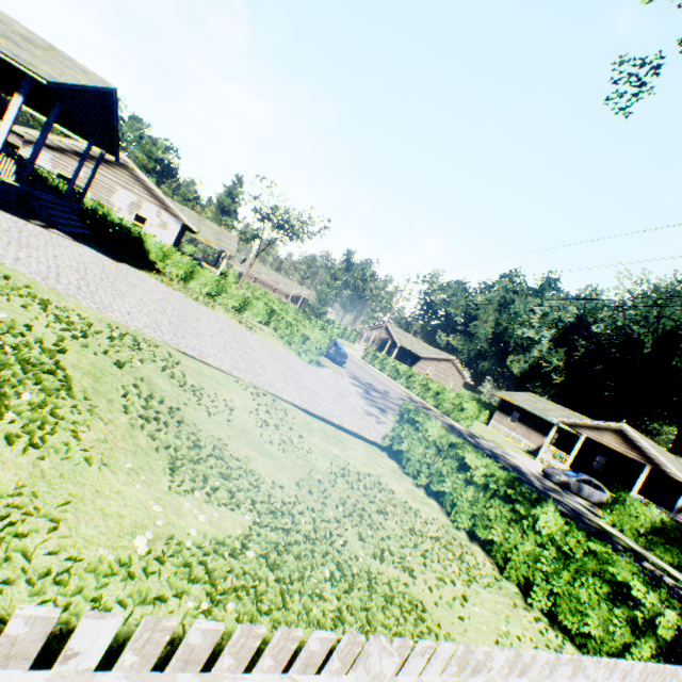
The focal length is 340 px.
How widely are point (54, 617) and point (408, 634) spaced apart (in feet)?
14.6

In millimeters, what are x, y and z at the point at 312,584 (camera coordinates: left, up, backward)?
(318, -2745, -3844)

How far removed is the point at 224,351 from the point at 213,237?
3107 cm

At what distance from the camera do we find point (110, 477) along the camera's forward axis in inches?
139

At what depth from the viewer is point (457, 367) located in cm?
5556

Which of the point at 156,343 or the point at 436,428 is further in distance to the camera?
the point at 436,428

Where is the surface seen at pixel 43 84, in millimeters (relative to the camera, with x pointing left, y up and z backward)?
(9826, 8455, -11250)

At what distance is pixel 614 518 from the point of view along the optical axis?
63.5ft

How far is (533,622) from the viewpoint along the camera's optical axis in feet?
20.6

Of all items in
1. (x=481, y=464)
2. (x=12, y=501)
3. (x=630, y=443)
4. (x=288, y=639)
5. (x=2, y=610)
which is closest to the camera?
(x=288, y=639)

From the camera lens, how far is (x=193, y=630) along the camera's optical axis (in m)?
1.31

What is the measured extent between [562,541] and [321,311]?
5789 cm

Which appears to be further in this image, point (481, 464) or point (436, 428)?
point (436, 428)

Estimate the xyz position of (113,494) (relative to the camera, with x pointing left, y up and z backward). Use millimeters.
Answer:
(2244, -1519, -3363)

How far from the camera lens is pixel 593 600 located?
605 centimetres

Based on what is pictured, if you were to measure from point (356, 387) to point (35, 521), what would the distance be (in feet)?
63.8

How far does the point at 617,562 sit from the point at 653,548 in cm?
1744

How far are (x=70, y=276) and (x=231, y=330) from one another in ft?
24.0

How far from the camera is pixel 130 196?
25344 mm

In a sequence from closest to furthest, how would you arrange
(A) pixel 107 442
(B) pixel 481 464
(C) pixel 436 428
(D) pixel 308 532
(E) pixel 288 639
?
(E) pixel 288 639 < (A) pixel 107 442 < (D) pixel 308 532 < (B) pixel 481 464 < (C) pixel 436 428

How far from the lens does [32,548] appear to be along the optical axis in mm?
2498

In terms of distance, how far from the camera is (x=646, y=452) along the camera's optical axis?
2720 cm
